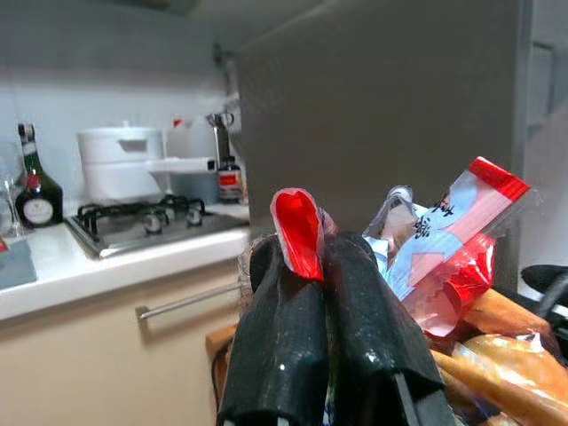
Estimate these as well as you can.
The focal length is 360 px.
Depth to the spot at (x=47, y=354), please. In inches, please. Roughly 19.9 inches.
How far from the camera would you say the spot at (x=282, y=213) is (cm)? Roughly 7.7 centimeters.
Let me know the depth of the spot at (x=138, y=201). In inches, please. Roughly 34.6 inches.
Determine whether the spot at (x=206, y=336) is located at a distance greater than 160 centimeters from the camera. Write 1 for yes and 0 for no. 0
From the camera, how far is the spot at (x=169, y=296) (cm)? Roughly 60.2 centimeters.
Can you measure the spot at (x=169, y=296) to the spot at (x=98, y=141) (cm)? Roughly 42.4 centimeters.
